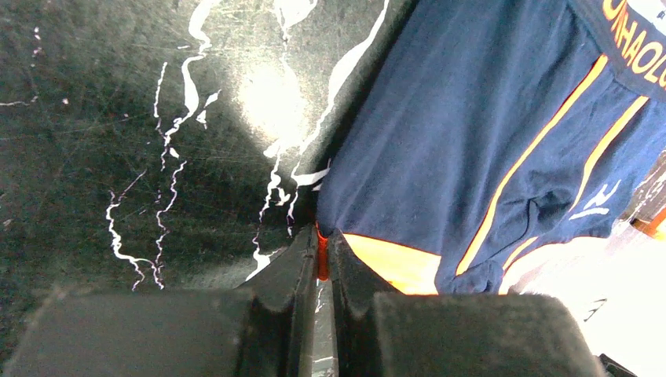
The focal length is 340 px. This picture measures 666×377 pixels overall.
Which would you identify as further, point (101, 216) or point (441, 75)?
point (441, 75)

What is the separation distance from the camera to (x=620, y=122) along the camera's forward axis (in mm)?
238

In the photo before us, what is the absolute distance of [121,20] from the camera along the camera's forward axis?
8.0 centimetres

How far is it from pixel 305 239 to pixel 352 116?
4.9 centimetres

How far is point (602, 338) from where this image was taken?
0.654 meters

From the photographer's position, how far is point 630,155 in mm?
273

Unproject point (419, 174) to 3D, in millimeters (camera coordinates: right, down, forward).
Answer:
(45, -8, 164)

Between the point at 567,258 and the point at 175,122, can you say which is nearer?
the point at 175,122

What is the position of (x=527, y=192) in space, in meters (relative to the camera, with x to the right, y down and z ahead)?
(0.133, 0.000, 0.224)

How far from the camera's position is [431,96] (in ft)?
0.456

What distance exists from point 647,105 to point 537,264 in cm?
16.5

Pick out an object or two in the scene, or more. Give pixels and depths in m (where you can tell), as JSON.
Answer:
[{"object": "hem", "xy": [320, 254]}, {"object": "cloth", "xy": [471, 118], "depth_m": 0.158}]

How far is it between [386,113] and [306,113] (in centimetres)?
3.2

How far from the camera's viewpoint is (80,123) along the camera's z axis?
0.087 m

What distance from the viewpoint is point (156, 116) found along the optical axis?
0.095 m

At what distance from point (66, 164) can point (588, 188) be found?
13.08 inches

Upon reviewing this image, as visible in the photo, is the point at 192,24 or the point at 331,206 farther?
the point at 331,206

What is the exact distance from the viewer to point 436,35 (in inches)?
4.84
